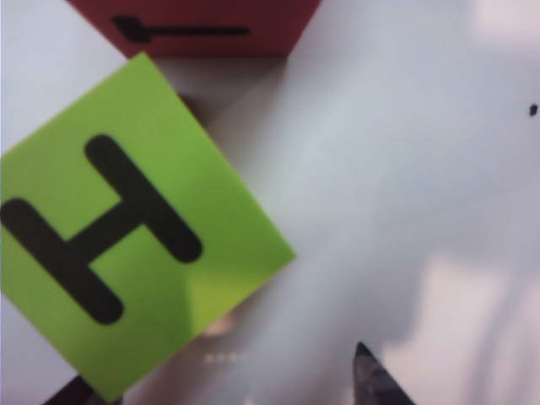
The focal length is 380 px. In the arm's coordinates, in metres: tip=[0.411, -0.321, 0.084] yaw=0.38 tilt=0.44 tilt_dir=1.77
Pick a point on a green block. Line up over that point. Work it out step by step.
Green block: pixel (170, 294)
Spot straight below the gripper: (241, 304)
Gap right in the image ≈ -0.013 m
Gap up in the image ≈ 0.021 m
Image right, in the arm's axes = (cos(yaw), sin(yaw)) = (cos(0.38), sin(0.38)) = (0.929, 0.371)
Image up, in the arm's axes = (-sin(yaw), cos(yaw)) = (-0.371, 0.929)
Move = gap right × image right + gap up × image up = -0.013 × (0.929, 0.371) + 0.021 × (-0.371, 0.929) = (-0.020, 0.015) m
New position = tip + move = (0.411, -0.321) + (-0.020, 0.015) = (0.391, -0.306) m
Length of the move = √((-0.020)² + 0.015²) = 0.025 m
Lined up before the move (within 0.02 m)? 0.025 ≥ 0.02, so no
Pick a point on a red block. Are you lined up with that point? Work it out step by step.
Red block: pixel (156, 27)
Spot straight below the gripper: (241, 304)
Gap right in the image ≈ -0.020 m
Gap up in the image ≈ 0.078 m
Image right, in the arm's axes = (cos(yaw), sin(yaw)) = (cos(0.38), sin(0.38)) = (0.929, 0.371)
Image up, in the arm's axes = (-sin(yaw), cos(yaw)) = (-0.371, 0.929)
Move = gap right × image right + gap up × image up = -0.020 × (0.929, 0.371) + 0.078 × (-0.371, 0.929) = (-0.048, 0.065) m
New position = tip + move = (0.411, -0.321) + (-0.048, 0.065) = (0.363, -0.256) m
Length of the move = √((-0.048)² + 0.065²) = 0.081 m
Lined up (within 0.02 m)? 0.081 ≥ 0.02, so no
